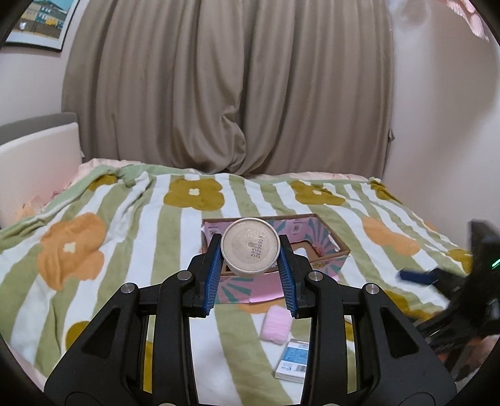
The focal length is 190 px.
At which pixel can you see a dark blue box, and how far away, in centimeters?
not visible
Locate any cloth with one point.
column 275, row 322
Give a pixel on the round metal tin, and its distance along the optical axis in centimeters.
column 250, row 246, 10 centimetres
